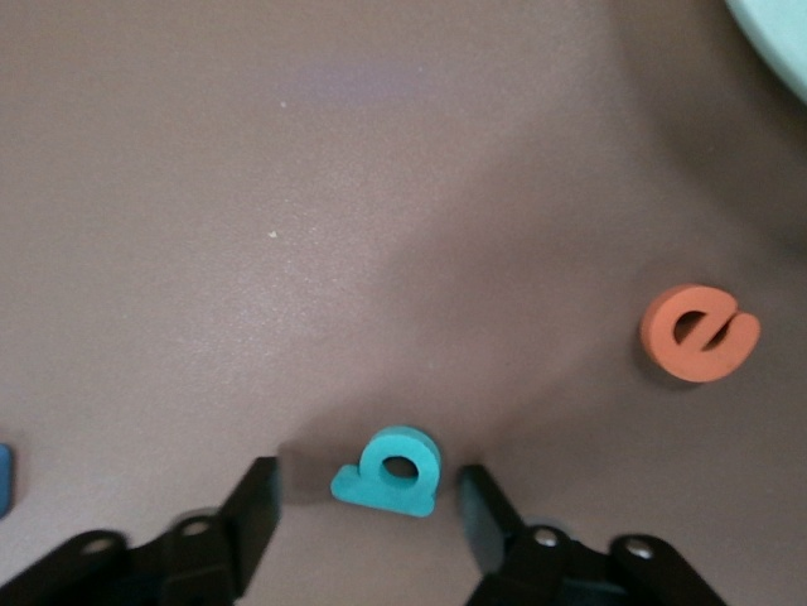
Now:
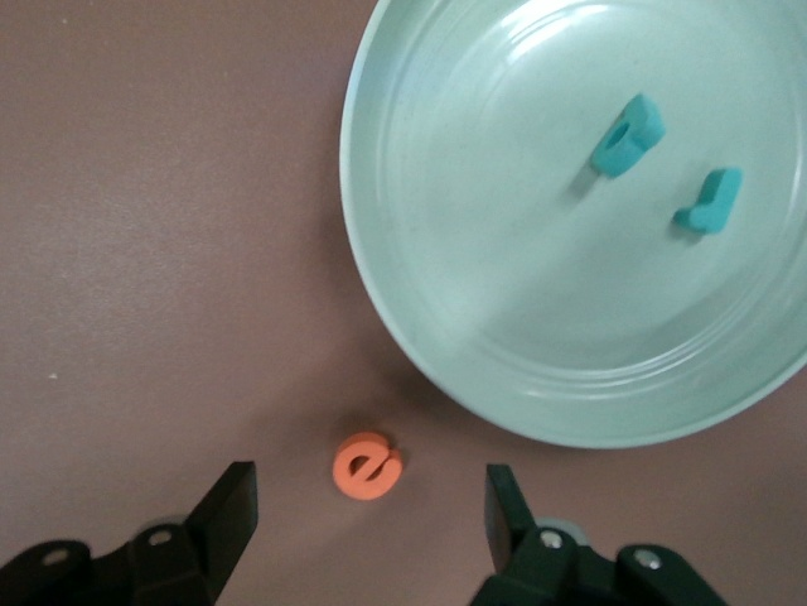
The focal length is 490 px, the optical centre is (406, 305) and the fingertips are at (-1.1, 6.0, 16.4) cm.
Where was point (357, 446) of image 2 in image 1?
[685, 295]
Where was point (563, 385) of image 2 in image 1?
out of view
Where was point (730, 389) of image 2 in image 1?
out of view
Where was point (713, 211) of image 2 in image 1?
out of view
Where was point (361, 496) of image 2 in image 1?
[694, 377]
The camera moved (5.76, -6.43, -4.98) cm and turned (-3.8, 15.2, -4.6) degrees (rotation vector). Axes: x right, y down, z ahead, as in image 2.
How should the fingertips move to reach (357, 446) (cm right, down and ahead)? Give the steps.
Same point in image 1: (685, 295)
Lens distortion: small
Corrected for the turn = (685, 295) rotated by (3.8, -15.2, 4.6) degrees = (534, 280)
Disparity in x = 534 - 357 = 177 px
Pixels from centre = 534 - 406 = 128 px
Depth = (focal length * move right - pixels from centre * move ahead) / disparity = (490 * 5.76 - 128 * (-4.98)) / 177 = (2822.4 - (-637.44)) / 177 = 3459.84 / 177 = 19.5 cm
Right of the camera = (x - centre x) * depth / focal length = (357 - 406) * 19.5 / 490 = -1.9 cm
Down from the camera = (y - centre y) * depth / focal length = (446 - 305) * 19.5 / 490 = 5.6 cm
Offset = (right, down, depth) - fingertips = (-1.9, 5.6, 19.5) - (-1.1, 6.0, 16.4) = (-0.8, -0.4, 3.1) cm
Between the fingers? no
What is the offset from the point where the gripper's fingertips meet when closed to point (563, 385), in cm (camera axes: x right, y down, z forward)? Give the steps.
Same point in image 1: out of view, so can't triangulate
Depth by eye ~ 19.1 cm
Right of the camera = (x - centre x) * depth / focal length = (563 - 406) * 19.1 / 490 = 6.1 cm
Down from the camera = (y - centre y) * depth / focal length = (385 - 305) * 19.1 / 490 = 3.1 cm
Offset = (right, down, depth) - fingertips = (6.1, 3.1, 19.1) - (-1.1, 6.0, 16.4) = (7.2, -2.9, 2.7) cm
Between the fingers? no
